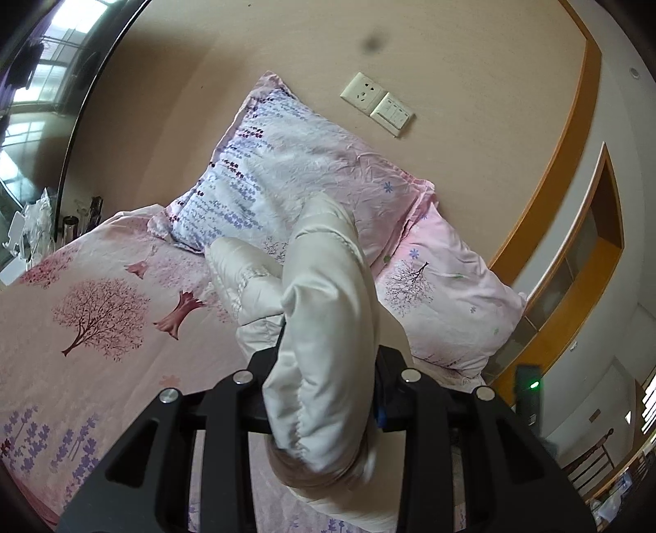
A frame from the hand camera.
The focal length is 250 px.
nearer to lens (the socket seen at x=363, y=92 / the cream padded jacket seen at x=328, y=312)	the cream padded jacket
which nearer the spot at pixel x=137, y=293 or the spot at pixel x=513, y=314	the spot at pixel x=137, y=293
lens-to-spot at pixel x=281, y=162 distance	46.1 cm
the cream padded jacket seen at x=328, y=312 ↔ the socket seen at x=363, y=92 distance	61.5 cm
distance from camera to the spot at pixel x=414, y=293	58.9 cm
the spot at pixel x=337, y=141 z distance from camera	47.6 cm
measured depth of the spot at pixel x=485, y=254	72.6 cm
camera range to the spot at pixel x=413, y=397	7.1 cm
